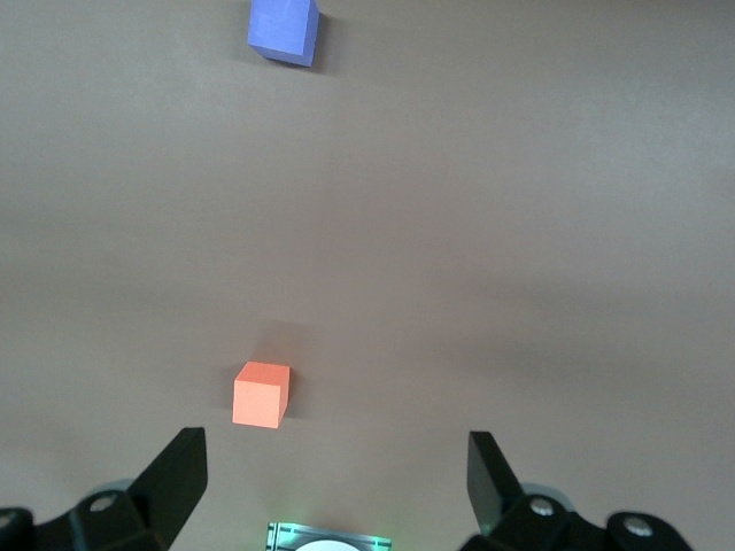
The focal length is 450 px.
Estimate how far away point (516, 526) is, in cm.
9.8
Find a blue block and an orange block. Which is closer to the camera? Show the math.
Blue block: pixel (281, 35), depth ≈ 46.2 cm
Orange block: pixel (261, 383), depth ≈ 57.0 cm
Comparison: 46.2 < 57.0
Answer: blue block
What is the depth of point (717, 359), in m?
0.606
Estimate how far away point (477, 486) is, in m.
0.136
